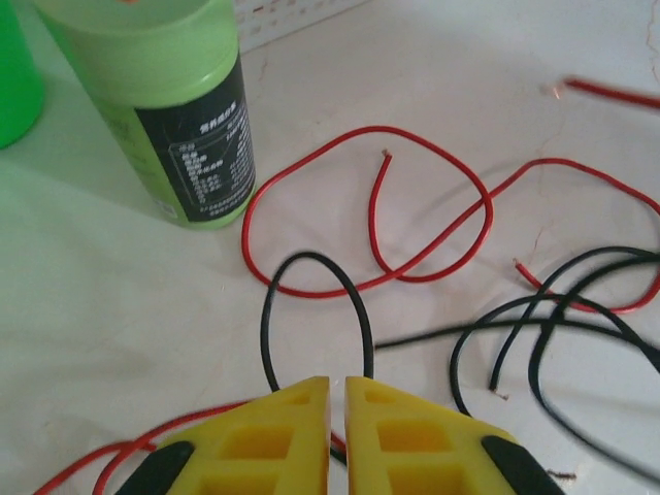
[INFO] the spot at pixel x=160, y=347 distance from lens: 6.6 in
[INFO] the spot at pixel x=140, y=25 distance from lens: 3.8 in
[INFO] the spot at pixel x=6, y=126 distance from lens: 7.2 in
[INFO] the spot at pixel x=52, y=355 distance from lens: 6.4 in
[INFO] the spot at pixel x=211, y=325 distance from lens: 6.8 in
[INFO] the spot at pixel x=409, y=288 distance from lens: 7.4 in
